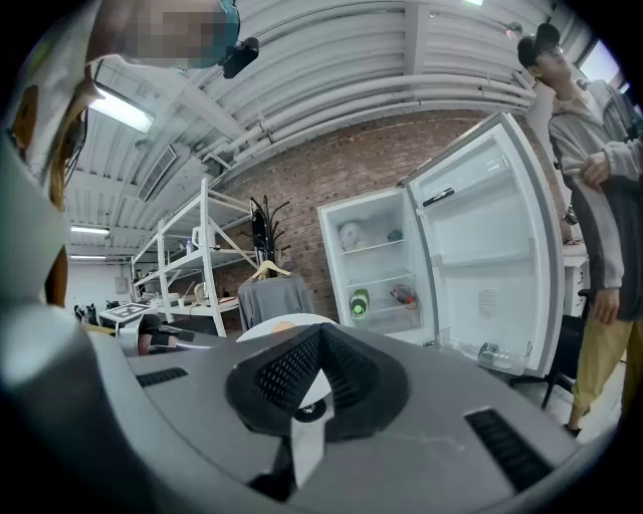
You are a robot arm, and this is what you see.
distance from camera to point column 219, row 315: 0.90 metres
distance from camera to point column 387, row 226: 1.06 metres
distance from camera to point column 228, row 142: 1.25 metres
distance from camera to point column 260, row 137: 1.27 metres
